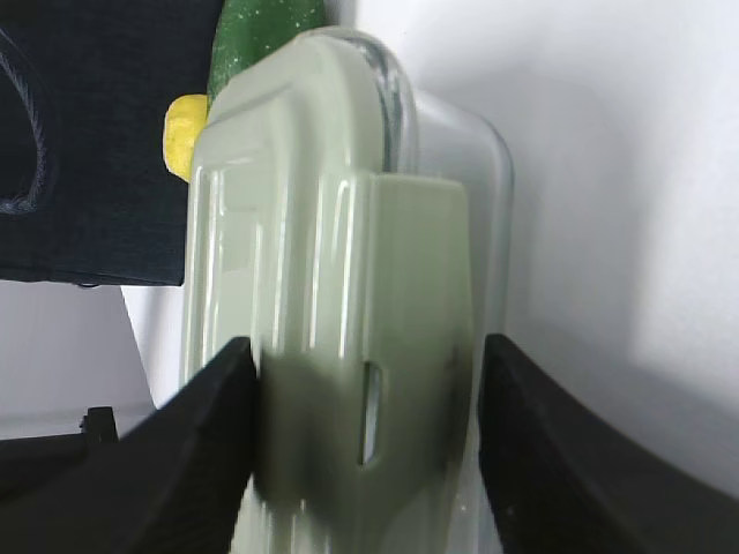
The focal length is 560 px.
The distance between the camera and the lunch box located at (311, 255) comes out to 106mm.
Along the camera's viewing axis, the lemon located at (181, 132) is 275mm out.
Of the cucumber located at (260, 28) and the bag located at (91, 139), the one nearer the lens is the cucumber.
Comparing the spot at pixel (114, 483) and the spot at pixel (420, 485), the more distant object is the spot at pixel (420, 485).
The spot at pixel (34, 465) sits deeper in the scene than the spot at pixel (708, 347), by 449mm.
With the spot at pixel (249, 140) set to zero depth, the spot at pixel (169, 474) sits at -59mm.
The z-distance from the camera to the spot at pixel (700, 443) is 101mm.
